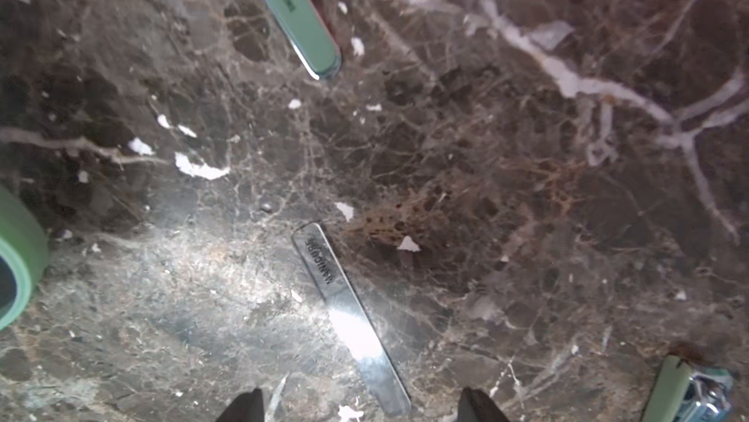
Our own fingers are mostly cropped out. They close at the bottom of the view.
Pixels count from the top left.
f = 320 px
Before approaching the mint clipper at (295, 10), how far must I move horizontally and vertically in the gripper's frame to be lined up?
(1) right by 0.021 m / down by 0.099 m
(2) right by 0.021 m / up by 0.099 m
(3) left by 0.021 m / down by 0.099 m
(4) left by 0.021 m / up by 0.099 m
(4) left by 0.021 m / up by 0.099 m

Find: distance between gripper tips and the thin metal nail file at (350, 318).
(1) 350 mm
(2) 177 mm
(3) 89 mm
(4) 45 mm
(4) 45 mm

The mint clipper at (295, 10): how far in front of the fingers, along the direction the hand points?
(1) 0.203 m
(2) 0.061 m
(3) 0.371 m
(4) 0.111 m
(2) 0.061 m

